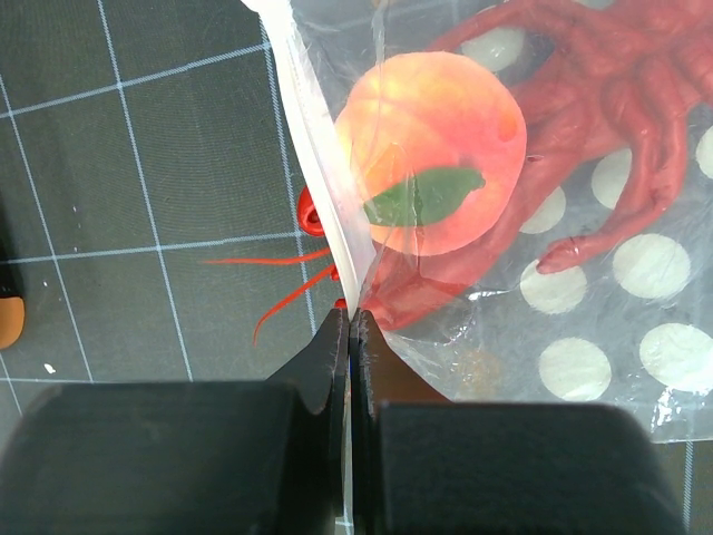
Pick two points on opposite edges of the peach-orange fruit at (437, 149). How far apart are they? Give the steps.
Physical size ≈ 10.0 cm
Endpoints: (407, 54), (468, 243)
Size in the image = √((468 − 407)² + (243 − 54)²) = 199 px
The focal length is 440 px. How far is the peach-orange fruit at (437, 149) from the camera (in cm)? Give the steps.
Distance from the camera = focal length × physical size / size in the image = 440 × 10.0 / 199 = 22.1 cm
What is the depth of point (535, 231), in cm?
22.5
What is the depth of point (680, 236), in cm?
20.9
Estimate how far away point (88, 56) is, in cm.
28.0
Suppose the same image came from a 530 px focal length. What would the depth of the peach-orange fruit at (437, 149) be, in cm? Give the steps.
Distance from the camera = focal length × physical size / size in the image = 530 × 10.0 / 199 = 26.6 cm
